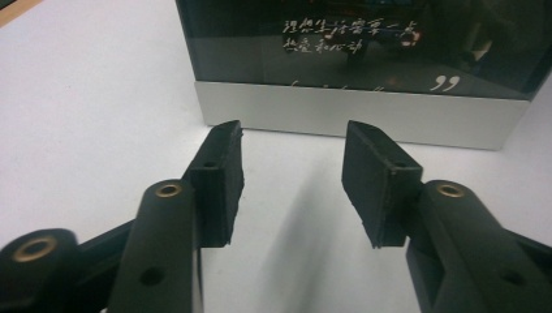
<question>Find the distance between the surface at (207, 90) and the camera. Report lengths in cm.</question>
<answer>about 15.1 centimetres</answer>
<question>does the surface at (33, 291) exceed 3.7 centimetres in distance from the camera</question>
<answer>yes</answer>
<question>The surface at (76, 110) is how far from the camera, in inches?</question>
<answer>about 7.5 inches</answer>
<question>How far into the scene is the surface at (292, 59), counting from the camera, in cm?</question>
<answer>about 13.1 centimetres</answer>
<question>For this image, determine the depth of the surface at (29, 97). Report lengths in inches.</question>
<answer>about 8.0 inches</answer>
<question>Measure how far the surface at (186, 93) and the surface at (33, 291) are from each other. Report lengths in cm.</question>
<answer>about 15.7 centimetres</answer>
